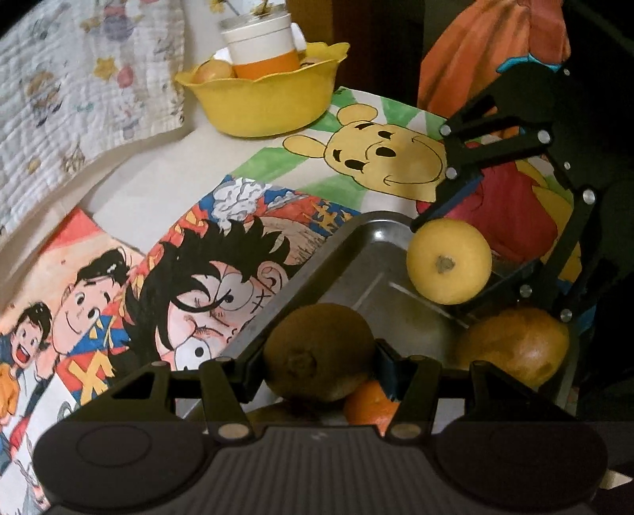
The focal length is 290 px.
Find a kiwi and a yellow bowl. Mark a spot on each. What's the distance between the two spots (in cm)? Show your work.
Kiwi: pixel (320, 351), depth ≈ 12.6 cm
Yellow bowl: pixel (274, 104), depth ≈ 28.1 cm
Gap in the image plane ≈ 22.5 cm
Depth gap = 28.1 - 12.6 = 15.5 cm
Straight-line distance = sqrt(gap in the image plane^2 + depth gap^2) = sqrt(22.5^2 + 15.5^2) = 27.3 cm
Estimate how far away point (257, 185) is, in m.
0.278
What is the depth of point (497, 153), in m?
0.130
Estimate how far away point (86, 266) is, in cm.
23.8
